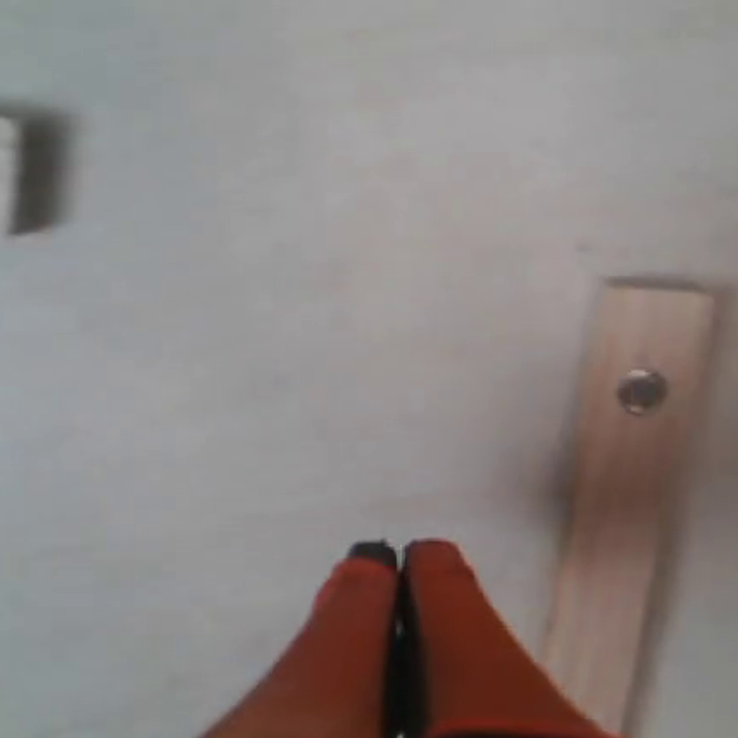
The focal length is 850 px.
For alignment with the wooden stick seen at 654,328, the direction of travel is right.
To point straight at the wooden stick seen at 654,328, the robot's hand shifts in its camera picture up.
